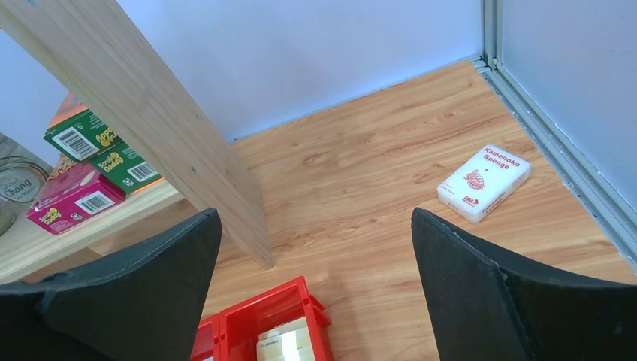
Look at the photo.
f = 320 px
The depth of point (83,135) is 33.4 centimetres.
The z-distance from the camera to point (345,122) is 69.2 centimetres.
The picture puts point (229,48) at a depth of 66.3 centimetres.
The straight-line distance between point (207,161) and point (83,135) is 15.8 centimetres.
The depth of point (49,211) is 38.7 centimetres.
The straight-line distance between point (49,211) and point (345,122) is 52.0 centimetres.
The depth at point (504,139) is 51.2 centimetres.
